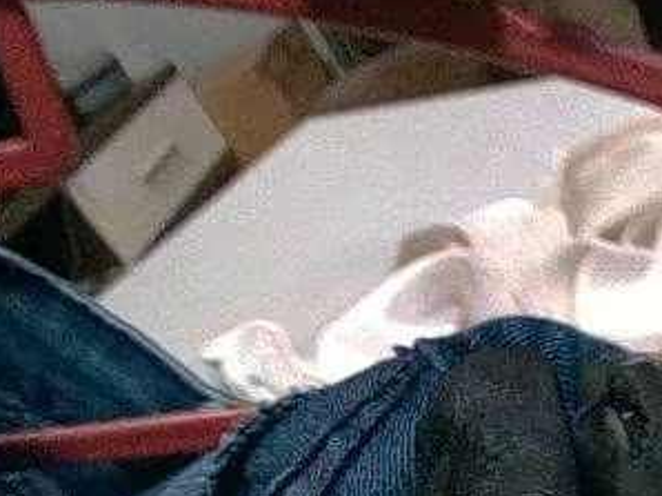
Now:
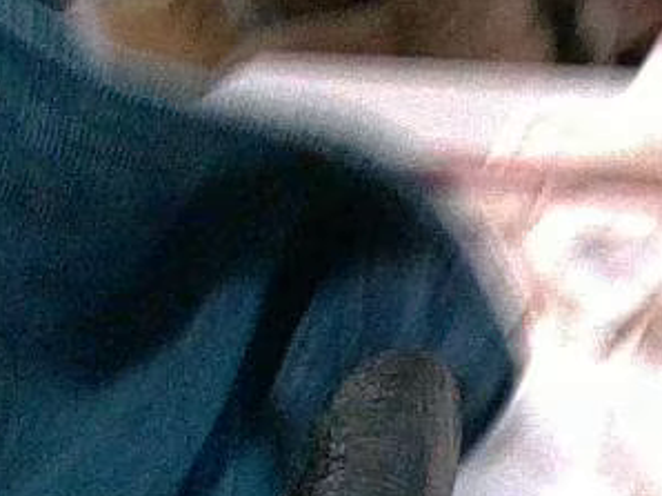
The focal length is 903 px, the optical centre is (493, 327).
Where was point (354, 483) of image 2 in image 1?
on the gripper
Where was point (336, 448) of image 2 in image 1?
on the gripper
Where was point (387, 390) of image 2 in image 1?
on the gripper
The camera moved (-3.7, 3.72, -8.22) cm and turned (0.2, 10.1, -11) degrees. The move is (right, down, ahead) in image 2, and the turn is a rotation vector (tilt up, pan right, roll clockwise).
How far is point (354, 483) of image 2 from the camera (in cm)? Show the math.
In image 1: it moves with the camera, so can't triangulate
Estimated depth ≈ 6.9 cm
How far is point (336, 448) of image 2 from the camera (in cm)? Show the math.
In image 1: it moves with the camera, so can't triangulate
Estimated depth ≈ 7.2 cm
